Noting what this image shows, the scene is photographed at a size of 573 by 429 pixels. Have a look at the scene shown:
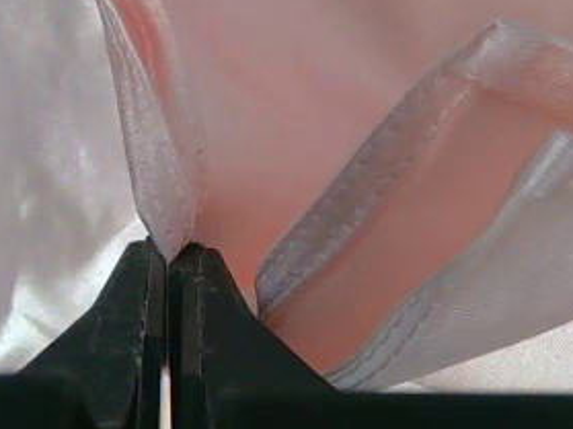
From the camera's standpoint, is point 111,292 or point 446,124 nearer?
point 111,292

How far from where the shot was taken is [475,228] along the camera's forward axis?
0.681 feet

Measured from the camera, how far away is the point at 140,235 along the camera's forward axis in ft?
0.735

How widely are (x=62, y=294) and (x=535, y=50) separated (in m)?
0.146

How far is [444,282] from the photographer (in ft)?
0.698

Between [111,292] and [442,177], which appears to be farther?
[442,177]

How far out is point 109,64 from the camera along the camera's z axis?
210 mm

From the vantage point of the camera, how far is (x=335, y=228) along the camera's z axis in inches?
8.49

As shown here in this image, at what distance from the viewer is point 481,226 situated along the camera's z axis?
20.7 cm

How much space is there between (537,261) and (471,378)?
0.124ft

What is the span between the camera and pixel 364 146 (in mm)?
206

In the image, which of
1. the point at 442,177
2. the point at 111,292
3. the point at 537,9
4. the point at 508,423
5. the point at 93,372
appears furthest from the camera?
the point at 442,177

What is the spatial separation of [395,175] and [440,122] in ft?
0.058

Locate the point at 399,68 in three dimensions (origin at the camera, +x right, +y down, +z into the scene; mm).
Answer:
(27, -36, 198)

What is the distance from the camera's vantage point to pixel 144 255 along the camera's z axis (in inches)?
5.33

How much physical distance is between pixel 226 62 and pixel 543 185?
83 mm

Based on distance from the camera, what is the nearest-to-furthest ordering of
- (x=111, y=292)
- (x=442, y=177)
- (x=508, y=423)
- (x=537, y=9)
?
(x=508, y=423) → (x=111, y=292) → (x=537, y=9) → (x=442, y=177)

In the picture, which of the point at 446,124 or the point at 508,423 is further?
the point at 446,124

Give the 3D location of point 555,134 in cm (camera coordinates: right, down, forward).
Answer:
(6.2, -1.9, 19.4)

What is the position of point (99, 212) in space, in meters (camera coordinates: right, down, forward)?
(-0.053, -0.001, 0.226)

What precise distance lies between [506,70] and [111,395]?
141 millimetres

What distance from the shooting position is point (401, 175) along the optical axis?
208 mm

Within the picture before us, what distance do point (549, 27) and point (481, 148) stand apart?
32 mm
